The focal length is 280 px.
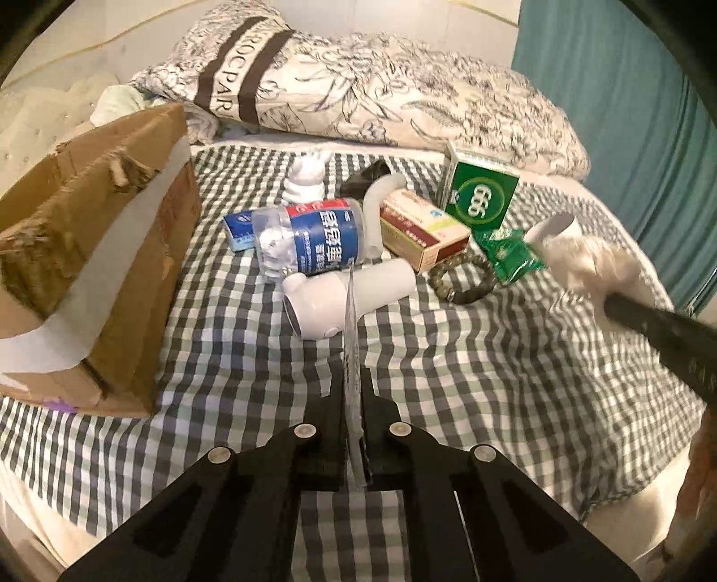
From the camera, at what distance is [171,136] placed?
16.2 centimetres

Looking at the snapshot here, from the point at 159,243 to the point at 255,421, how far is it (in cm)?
14.4

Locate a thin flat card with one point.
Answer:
(351, 323)

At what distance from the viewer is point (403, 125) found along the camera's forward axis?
42.4 centimetres

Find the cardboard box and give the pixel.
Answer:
(90, 251)

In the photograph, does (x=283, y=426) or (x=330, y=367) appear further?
(x=330, y=367)

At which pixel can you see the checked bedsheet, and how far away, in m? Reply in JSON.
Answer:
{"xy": [471, 381], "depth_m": 0.181}

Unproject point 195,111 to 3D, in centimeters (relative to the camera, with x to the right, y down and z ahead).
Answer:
(-31.3, -40.1, 39.5)

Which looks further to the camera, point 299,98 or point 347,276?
point 299,98

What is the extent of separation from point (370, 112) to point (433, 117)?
12.4cm

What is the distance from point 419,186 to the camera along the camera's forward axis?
1.194 ft

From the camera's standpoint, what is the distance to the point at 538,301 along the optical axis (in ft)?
0.778

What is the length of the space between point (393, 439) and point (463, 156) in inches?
11.20

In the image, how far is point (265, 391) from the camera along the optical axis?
0.169 meters

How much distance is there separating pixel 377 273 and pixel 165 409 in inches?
7.19

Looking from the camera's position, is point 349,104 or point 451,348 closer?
point 451,348

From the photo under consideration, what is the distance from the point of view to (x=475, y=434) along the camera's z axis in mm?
150

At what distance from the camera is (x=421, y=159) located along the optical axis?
0.441 meters

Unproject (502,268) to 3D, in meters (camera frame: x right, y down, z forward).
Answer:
(0.166, -0.042, 0.262)

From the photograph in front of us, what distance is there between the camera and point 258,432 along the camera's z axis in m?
0.149
